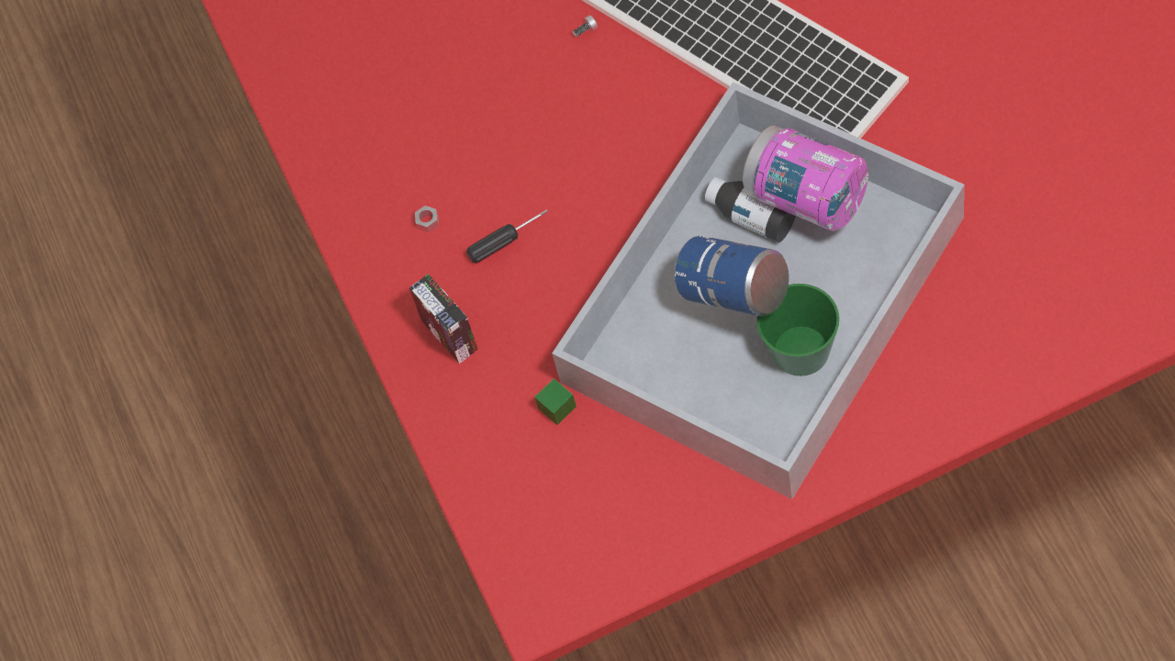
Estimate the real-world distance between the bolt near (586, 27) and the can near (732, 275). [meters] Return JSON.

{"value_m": 0.48}

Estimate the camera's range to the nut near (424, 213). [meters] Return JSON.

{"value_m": 2.96}

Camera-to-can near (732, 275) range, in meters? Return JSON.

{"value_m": 2.72}

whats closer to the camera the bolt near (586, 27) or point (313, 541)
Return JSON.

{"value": "bolt near (586, 27)"}

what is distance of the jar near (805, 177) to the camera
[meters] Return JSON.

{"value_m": 2.78}

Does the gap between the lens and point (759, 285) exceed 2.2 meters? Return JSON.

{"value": true}

